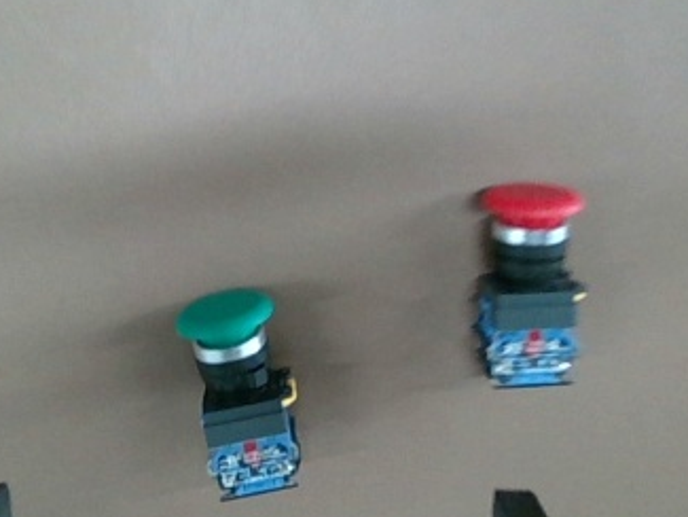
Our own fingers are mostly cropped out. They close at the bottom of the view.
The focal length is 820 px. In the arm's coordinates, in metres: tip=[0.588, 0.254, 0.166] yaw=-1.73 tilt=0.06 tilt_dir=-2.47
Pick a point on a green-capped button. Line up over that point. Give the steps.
Green-capped button: at (227, 316)
Where the gripper would land: (266, 299)
Error right in the image ≈ -0.015 m
Error up in the image ≈ -0.005 m
Image right, in the arm's axes = (cos(yaw), sin(yaw)) = (cos(-1.73), sin(-1.73)) = (-0.159, -0.987)
Image up, in the arm's axes = (-sin(yaw), cos(yaw)) = (0.987, -0.159)
Move = error right · image right + error up · image up = -0.015 · (-0.159, -0.987) + (-0.005) · (0.987, -0.159) = (-0.003, 0.016) m
Goal = tip + move = (0.588, 0.254) + (-0.003, 0.016) = (0.585, 0.270) m
Length of the move = √((-0.003)² + 0.016²) = 0.016 m
Lined up to begin with (within 0.02 m)? 0.016 < 0.02, so yes
